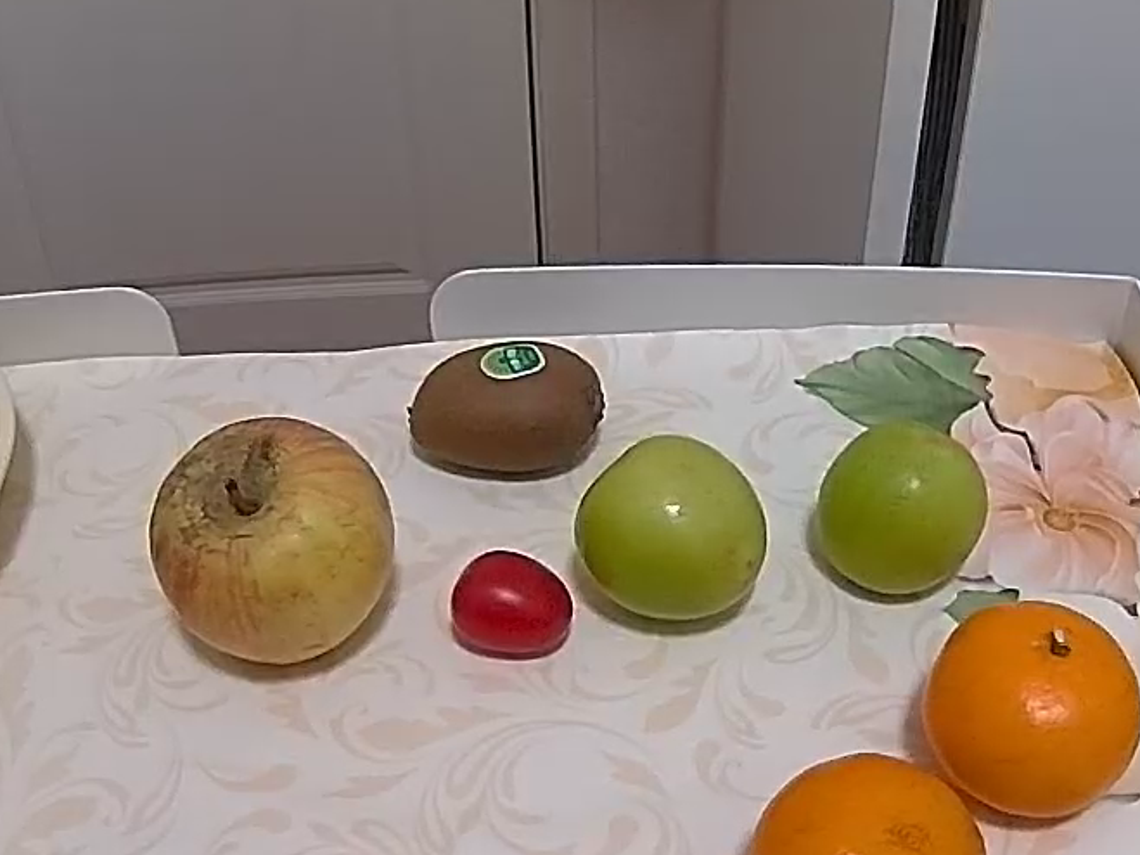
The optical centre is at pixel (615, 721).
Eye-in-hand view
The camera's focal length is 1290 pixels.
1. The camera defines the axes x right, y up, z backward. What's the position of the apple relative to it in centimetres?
(-10.5, 1.7, -34.2)
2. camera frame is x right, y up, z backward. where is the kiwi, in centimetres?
(-5.0, 6.2, -41.8)
